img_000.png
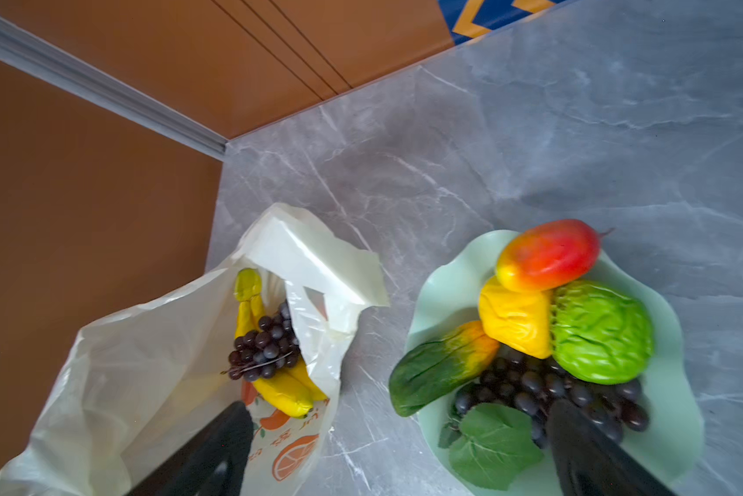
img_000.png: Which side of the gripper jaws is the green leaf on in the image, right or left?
right
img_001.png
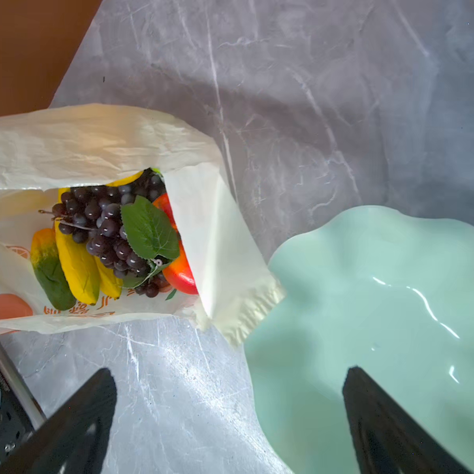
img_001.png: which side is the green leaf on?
left
